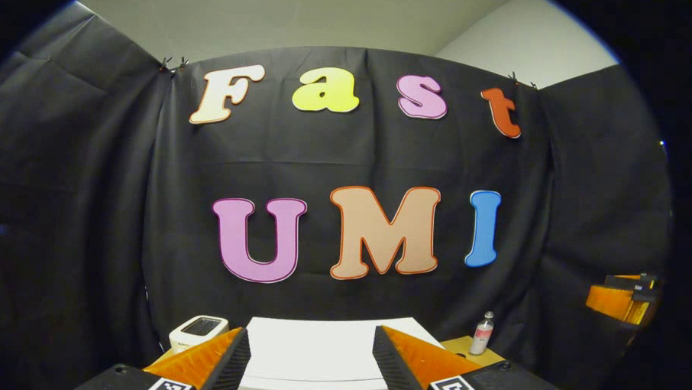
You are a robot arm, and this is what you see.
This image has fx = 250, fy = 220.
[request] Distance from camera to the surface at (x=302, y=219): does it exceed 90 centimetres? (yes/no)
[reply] no
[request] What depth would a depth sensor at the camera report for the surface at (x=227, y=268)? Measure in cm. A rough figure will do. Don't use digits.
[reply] sixty-five centimetres
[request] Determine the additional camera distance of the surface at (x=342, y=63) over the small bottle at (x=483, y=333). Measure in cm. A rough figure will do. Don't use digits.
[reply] twenty-eight centimetres
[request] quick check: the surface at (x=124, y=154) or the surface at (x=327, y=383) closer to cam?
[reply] the surface at (x=327, y=383)
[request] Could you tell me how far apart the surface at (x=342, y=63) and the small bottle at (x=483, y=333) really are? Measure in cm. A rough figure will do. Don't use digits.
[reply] one hundred nineteen centimetres
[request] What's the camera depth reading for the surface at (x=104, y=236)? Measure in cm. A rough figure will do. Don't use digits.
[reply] forty-five centimetres
